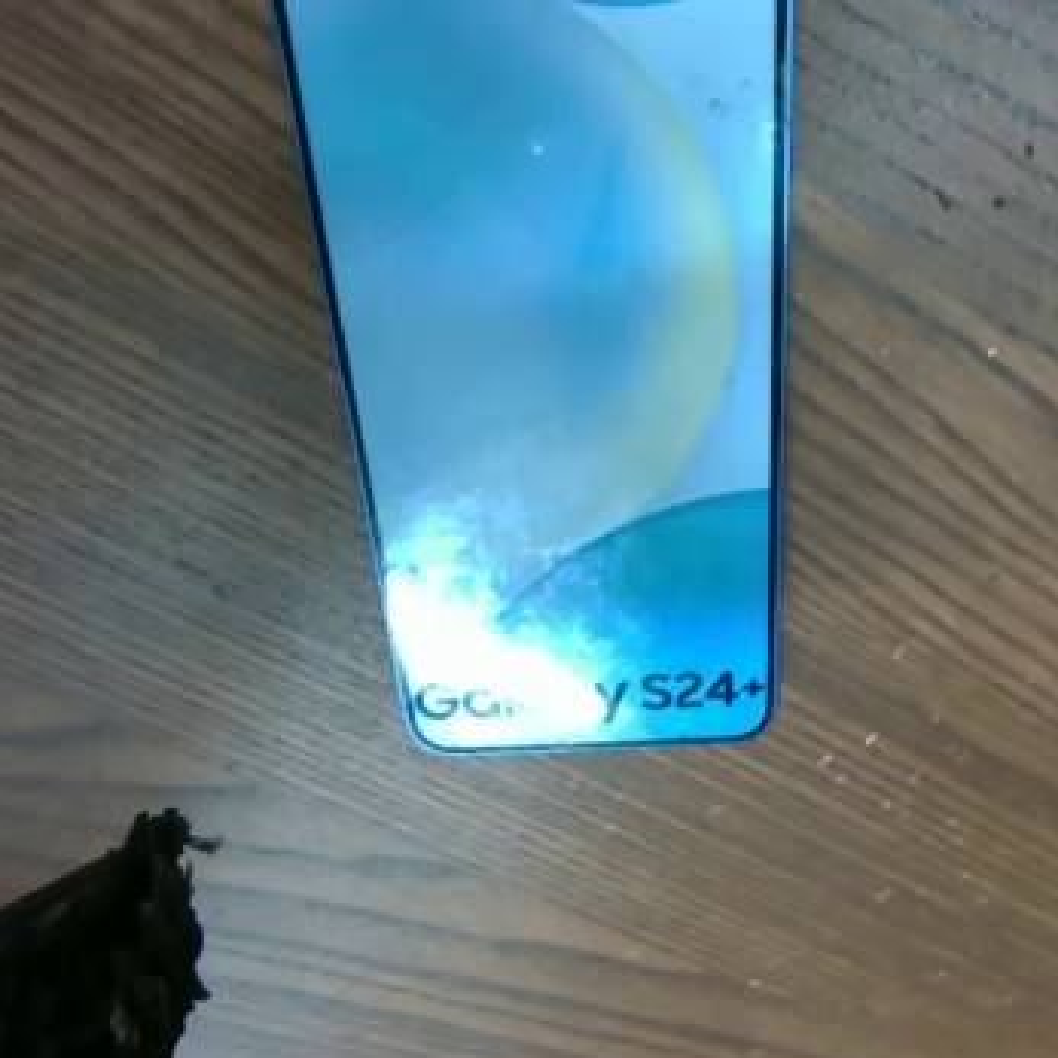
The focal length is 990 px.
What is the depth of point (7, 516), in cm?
18.6
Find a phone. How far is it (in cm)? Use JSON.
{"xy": [544, 138], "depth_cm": 15.1}
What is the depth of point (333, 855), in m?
0.227
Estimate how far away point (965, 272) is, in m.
0.172
